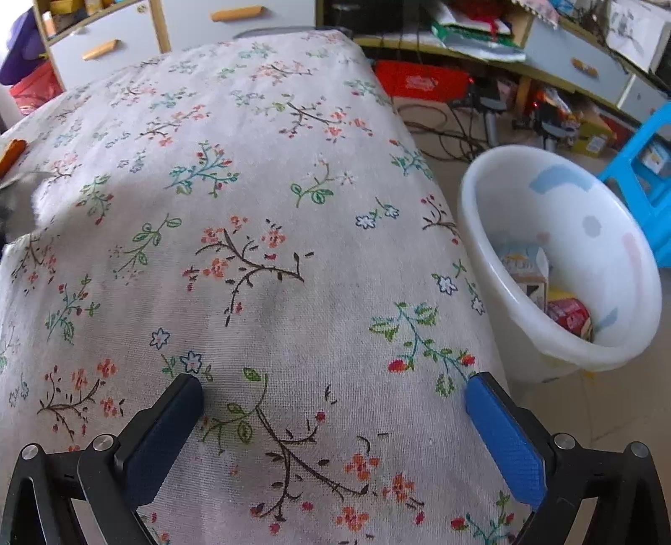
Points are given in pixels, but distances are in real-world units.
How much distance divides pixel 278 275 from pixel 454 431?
9.1cm

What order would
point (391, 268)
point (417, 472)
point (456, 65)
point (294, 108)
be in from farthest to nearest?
point (456, 65) → point (294, 108) → point (391, 268) → point (417, 472)

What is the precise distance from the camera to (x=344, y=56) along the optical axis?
221 millimetres

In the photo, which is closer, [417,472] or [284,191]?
[417,472]

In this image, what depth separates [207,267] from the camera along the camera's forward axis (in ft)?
0.39

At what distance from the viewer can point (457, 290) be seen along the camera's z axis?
11.8 cm

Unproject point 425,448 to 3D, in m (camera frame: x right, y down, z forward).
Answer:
(0.032, 0.059, 0.088)

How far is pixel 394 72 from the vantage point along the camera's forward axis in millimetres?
618

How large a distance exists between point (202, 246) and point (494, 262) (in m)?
0.14

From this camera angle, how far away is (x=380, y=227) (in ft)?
0.43

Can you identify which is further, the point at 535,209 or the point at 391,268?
the point at 535,209

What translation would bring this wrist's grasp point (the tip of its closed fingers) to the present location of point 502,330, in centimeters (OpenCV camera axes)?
(9.1, -0.9, 1.2)

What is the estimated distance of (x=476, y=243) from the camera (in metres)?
0.15

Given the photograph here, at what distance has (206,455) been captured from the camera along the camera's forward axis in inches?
3.30

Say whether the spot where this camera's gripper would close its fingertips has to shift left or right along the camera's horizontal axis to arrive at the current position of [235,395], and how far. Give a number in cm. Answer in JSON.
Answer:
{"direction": "left", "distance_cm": 3.6}

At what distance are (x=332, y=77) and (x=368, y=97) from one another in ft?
0.14

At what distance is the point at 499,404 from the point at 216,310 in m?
0.11

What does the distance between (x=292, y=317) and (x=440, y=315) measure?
0.190 ft

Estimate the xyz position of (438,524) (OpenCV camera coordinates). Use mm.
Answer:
(37, 86, 73)

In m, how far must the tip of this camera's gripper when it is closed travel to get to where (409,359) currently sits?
0.04

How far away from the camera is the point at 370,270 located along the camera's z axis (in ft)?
0.39

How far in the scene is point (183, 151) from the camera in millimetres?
155

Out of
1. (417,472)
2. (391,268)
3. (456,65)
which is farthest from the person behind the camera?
(456,65)

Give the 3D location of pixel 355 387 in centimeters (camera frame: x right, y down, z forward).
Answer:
(0.7, 3.7, 9.8)

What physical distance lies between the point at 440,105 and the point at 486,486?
2.838 ft

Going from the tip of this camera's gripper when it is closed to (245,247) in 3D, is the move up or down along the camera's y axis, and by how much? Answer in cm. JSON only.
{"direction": "up", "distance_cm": 5.1}
